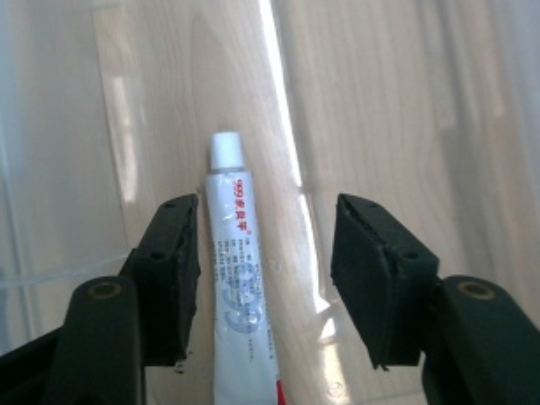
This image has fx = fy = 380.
### Depth to the point at 259,185, please. Measure in centimetres.
The point at 259,185 sits about 18.5 cm away.

### What is the distance between the tube at 241,280 and the point at 291,238, measured point to point, in centimetres?
Looks like 3.7 cm.

### Please determine how far apart the point at 229,32 and the point at 356,120 are. Measure in centimetres.
I'd say 7.6 cm.

### The point at 356,120: how much farther than the tube at 241,280, in centimetres?
The point at 356,120 is 3.2 cm farther back.

### Which one is closer up, the point at 350,53 or the point at 401,243?
The point at 401,243, it seems.

### What's the camera's distance to the point at 229,32, in centimetres?
18.6 cm, roughly.

